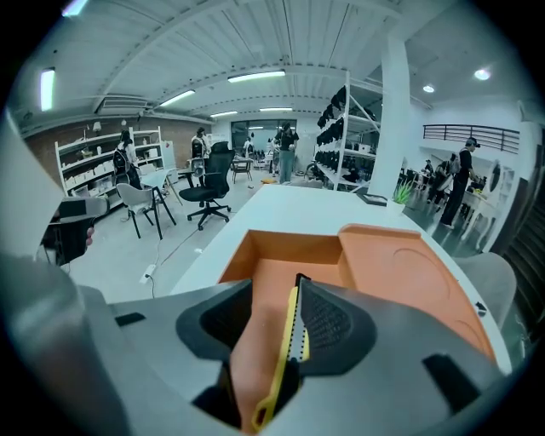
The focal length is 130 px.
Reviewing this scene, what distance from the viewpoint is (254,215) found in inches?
13.58

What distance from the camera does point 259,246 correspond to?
7.53 inches

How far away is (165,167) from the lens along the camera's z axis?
3.35m

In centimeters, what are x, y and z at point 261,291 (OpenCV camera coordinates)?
(-1.9, 9.8, 15.8)

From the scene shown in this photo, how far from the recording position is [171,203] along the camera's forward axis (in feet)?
7.56

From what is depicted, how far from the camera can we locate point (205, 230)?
1595 millimetres

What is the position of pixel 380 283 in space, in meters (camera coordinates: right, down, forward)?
(0.094, 0.059, 0.089)

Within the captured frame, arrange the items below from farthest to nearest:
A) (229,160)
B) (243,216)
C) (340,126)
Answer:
(229,160) > (340,126) > (243,216)

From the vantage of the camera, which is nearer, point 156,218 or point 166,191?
point 156,218

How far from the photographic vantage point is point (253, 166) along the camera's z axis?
5584mm

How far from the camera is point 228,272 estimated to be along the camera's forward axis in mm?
126

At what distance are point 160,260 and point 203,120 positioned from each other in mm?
6274

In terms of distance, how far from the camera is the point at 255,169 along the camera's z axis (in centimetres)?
563.0

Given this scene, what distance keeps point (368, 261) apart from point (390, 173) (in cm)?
172.2

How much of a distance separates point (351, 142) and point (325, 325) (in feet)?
23.79

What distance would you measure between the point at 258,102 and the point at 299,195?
5469 millimetres

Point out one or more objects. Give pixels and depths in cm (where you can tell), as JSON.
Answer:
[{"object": "knife", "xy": [286, 354]}, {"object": "box floor", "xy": [281, 273], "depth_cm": 18.3}]

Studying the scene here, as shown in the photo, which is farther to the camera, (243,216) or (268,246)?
(243,216)
